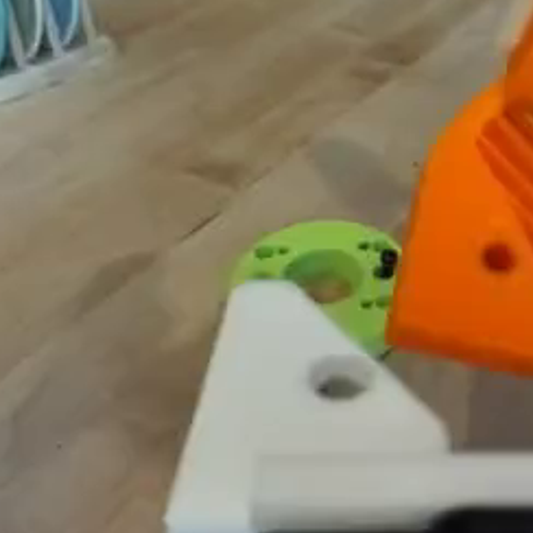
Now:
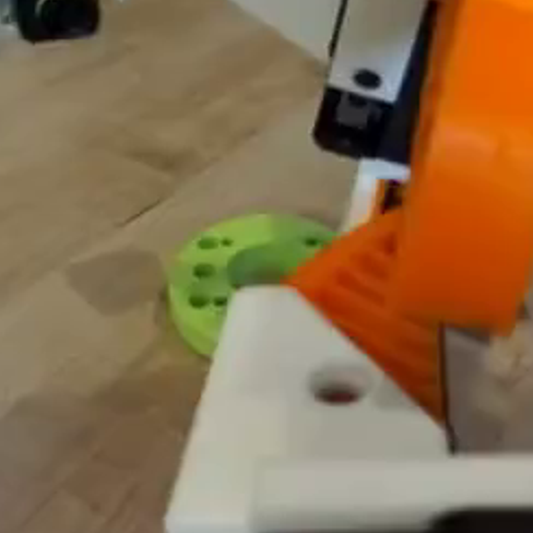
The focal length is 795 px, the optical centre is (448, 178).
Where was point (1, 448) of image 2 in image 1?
[80, 458]
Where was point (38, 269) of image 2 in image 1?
[107, 285]
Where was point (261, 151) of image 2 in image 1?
[313, 159]
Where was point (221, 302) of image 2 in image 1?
hidden
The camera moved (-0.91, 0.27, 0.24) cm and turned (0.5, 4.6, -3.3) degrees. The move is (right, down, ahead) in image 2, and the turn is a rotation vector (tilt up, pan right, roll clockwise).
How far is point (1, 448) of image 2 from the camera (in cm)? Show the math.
Match in image 1: (80, 458)
Lens distortion: small
With the camera's turn undone = (80, 458) rotated by (-0.5, -4.6, 3.3) degrees = (-19, 453)
Disparity in x = -19 − 1 = -20 px
Pixels from centre = -19 − 448 = -467 px
Depth = (focal length × move right − pixels from centre × move ahead) / disparity = (795 × (-0.91) − (-467) × 0.24) / (-20) = (-723.45 − (-112.08)) / (-20) = -611.37 / (-20) = 30.6 cm
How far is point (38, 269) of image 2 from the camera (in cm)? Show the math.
Match in image 1: (107, 285)
Lens distortion: small
With the camera's turn undone = (107, 285) rotated by (-0.5, -4.6, 3.3) degrees = (22, 274)
Disparity in x = 22 − 38 = -16 px
Pixels from centre = 22 − 448 = -426 px
Depth = (focal length × move right − pixels from centre × move ahead) / disparity = (795 × (-0.91) − (-426) × 0.24) / (-16) = (-723.45 − (-102.24)) / (-16) = -621.21 / (-16) = 38.8 cm
